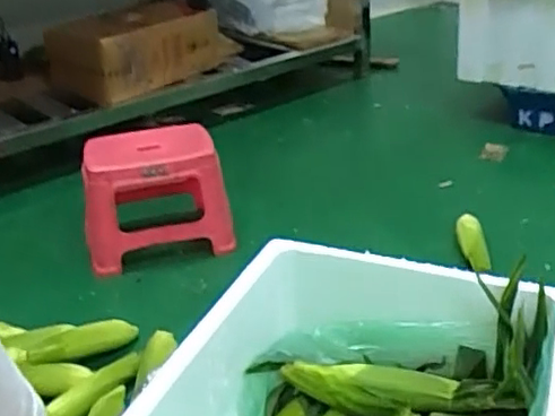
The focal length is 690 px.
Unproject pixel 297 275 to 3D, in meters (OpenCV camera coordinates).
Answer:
(0.031, 0.101, 1.031)

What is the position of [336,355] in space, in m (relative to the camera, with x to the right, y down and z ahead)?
(0.090, 0.225, 1.047)

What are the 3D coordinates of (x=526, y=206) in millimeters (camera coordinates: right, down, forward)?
(653, -4, 1790)

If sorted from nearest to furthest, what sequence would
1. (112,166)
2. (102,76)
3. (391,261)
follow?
1. (391,261)
2. (112,166)
3. (102,76)

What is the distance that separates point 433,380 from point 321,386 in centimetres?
17.4

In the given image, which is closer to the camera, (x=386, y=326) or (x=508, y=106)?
(x=386, y=326)

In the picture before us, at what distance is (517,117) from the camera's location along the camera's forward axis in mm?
2197

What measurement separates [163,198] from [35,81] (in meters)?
0.944

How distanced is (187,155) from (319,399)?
0.705 meters

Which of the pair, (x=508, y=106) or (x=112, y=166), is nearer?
(x=112, y=166)

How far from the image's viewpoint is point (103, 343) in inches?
52.56

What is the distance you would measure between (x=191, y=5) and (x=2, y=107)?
0.878 m

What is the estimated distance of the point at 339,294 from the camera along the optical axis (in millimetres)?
1023

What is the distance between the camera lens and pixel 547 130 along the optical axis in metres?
2.166

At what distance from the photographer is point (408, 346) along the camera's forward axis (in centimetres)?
101.4

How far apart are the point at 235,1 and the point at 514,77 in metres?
1.249

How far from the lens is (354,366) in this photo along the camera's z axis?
1024 mm

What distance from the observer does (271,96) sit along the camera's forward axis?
2.757 m

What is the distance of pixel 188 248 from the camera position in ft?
5.451

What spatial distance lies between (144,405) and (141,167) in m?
0.824

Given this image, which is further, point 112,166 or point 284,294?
point 112,166

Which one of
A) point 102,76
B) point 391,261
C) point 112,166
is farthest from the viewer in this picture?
point 102,76

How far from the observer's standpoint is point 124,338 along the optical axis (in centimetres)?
134.6
